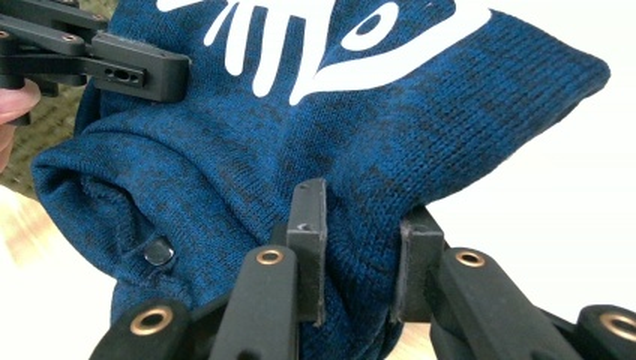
* **camera-nearest of point (596,225) and point (89,63):** point (89,63)
* **camera-nearest of point (200,42) and point (384,27):** point (384,27)
* **camera-nearest of point (516,170) and point (59,123):** point (516,170)
* **straight-line distance point (200,42) to point (59,123):** 16.9 centimeters
